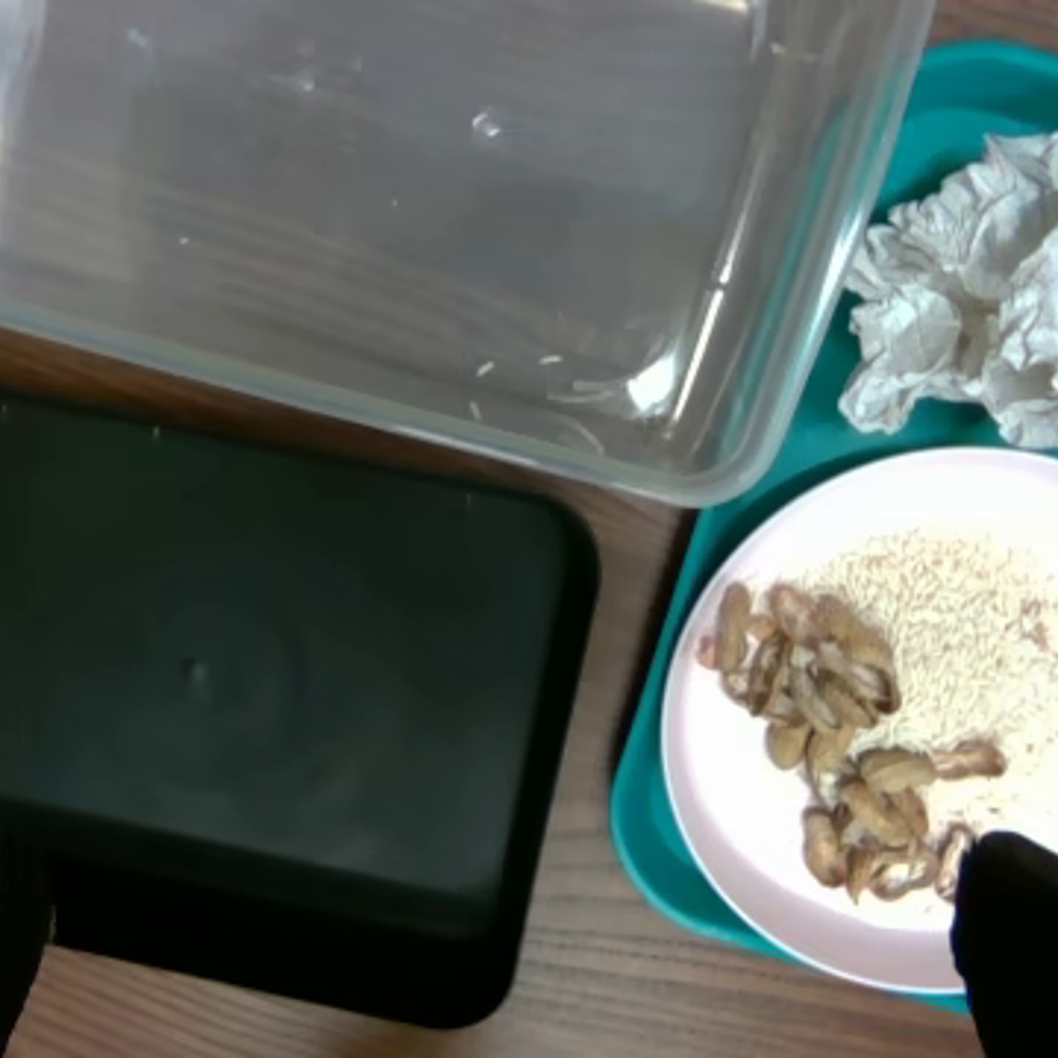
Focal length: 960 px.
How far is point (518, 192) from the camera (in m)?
0.311
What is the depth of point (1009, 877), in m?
0.087
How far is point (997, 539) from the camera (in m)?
0.310
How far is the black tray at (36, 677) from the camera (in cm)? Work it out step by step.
Real size: about 18.4 cm
Edge pixels: (90, 950), (195, 437)
Size in pixels = sqrt((195 - 90)^2 + (950 - 437)^2) = 524 px
Distance from the camera = focal length * real size / size in pixels = 960 * 18.4 / 524 = 33.7 cm
